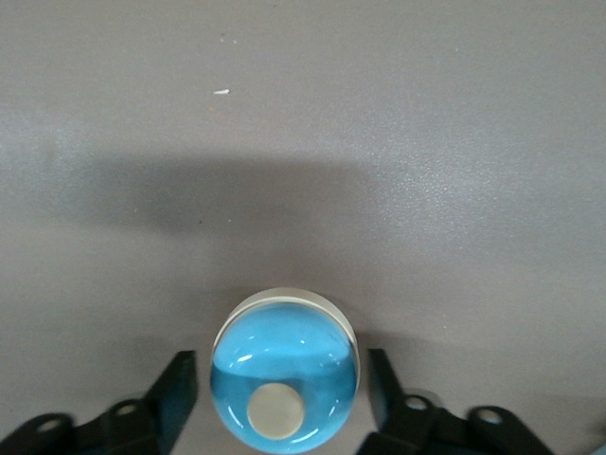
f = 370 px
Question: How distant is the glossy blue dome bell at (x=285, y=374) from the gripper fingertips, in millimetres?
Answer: 40

